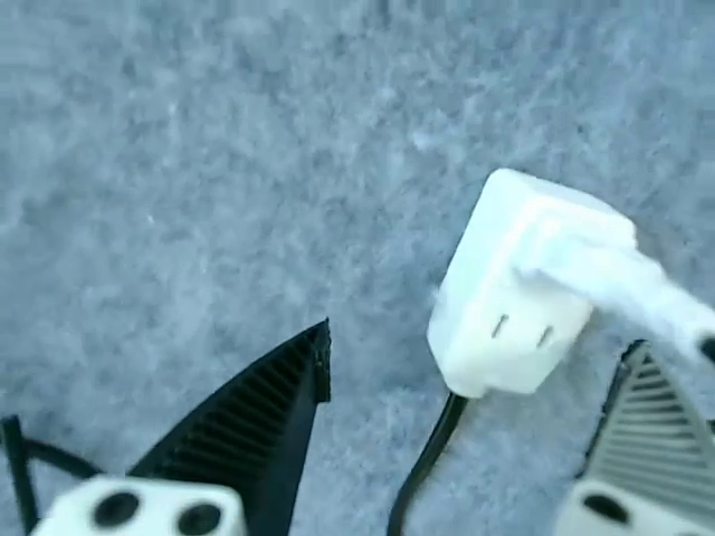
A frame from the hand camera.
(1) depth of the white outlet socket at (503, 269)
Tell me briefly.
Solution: I'd say 11.1 centimeters.
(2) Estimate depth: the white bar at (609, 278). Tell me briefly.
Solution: It's 9.3 centimeters away.
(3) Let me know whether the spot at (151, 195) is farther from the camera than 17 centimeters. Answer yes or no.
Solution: No
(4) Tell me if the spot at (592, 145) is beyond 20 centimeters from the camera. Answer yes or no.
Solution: No
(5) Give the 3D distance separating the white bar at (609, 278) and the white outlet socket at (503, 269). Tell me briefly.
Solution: Straight line: 2.3 centimeters.
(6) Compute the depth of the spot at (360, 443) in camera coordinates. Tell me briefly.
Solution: Around 15.6 centimeters.
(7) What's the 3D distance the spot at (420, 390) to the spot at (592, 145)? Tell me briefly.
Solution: Roughly 7.9 centimeters.
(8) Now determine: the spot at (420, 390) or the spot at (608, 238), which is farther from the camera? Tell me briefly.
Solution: The spot at (420, 390), by depth.
